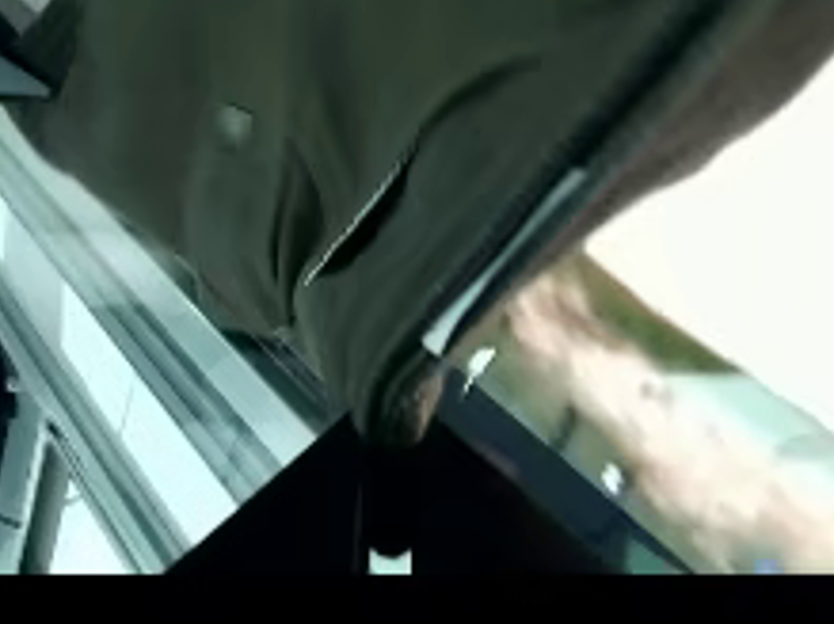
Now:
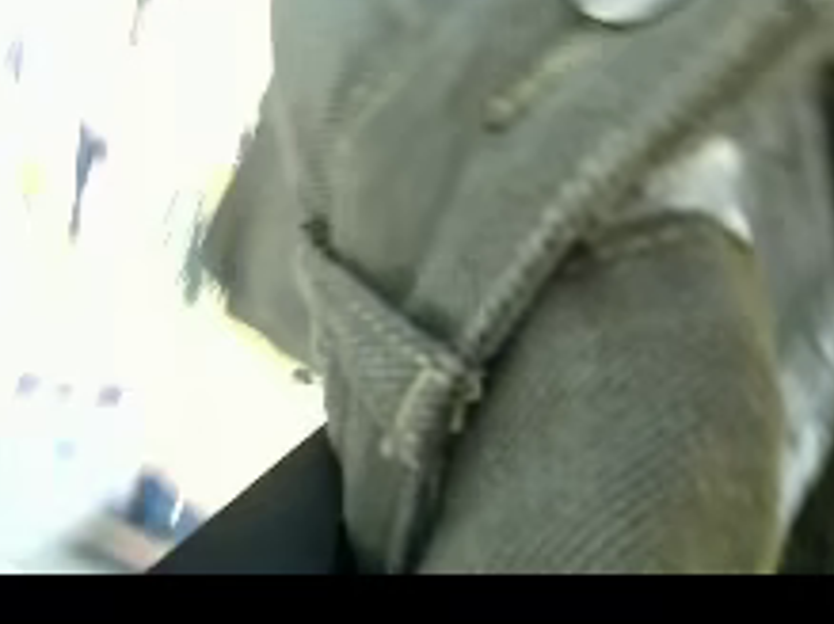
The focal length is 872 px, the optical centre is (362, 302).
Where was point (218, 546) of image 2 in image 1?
on the gripper
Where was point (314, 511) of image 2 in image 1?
on the gripper
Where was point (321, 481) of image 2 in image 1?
on the gripper
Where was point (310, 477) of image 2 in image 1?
on the gripper
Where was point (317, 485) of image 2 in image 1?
on the gripper
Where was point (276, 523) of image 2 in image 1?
on the gripper
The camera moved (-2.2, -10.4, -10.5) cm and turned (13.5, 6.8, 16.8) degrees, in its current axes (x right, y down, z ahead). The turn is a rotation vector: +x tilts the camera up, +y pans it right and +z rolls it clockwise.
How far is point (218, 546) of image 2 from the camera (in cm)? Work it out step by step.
In image 1: it moves with the camera, so can't triangulate
Estimated depth ~ 10.9 cm
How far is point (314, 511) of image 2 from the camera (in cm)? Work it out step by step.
In image 1: it moves with the camera, so can't triangulate
Estimated depth ~ 11.9 cm
